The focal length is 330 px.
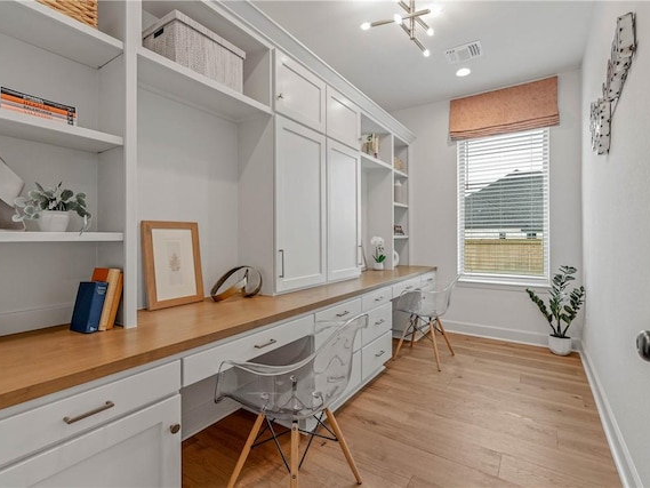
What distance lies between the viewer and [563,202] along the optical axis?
3229mm

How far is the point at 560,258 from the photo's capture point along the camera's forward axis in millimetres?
3249

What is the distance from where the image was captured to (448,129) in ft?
12.5

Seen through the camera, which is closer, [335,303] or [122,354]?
[122,354]

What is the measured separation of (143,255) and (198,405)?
942mm

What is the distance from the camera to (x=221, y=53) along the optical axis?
1.79m

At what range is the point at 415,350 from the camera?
3254 mm

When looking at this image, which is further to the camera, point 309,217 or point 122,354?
point 309,217

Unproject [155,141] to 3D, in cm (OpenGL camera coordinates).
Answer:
(-89, 55, -177)

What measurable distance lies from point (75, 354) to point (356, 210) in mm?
2258

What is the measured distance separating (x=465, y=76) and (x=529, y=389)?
291 centimetres

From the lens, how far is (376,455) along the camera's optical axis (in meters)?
1.72

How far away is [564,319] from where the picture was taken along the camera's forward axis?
2.99m

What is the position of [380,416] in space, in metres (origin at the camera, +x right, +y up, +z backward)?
(0.36, -1.10, -2.08)

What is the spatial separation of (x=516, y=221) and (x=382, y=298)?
6.45ft

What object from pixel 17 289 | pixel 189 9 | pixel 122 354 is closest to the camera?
pixel 122 354

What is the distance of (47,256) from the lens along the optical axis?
1394mm

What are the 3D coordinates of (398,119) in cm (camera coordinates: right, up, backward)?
(95, 161, -422)

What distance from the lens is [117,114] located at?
4.60ft

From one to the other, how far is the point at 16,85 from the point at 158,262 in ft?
2.91

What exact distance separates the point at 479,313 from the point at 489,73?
2527mm

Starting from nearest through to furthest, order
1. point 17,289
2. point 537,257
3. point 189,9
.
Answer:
point 17,289 → point 189,9 → point 537,257
